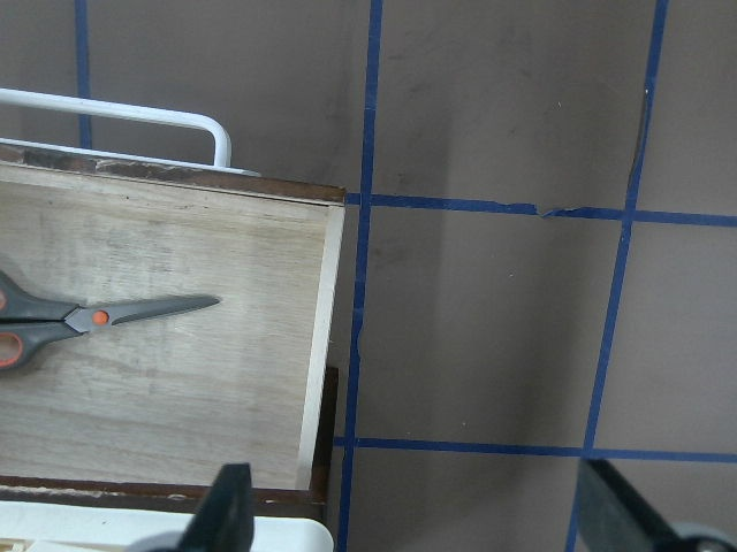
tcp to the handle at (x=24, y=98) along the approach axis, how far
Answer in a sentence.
The approach-axis offset between the TCP and the handle at (x=24, y=98) is 173 millimetres.
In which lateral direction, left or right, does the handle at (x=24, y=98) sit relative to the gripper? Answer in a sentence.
The side of the gripper that the handle at (x=24, y=98) is on is the left.
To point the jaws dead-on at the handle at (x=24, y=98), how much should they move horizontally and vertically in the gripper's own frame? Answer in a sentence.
To line the gripper up with the handle at (x=24, y=98) in its own frame, it should move 221 millimetres to the left and 150 millimetres up.
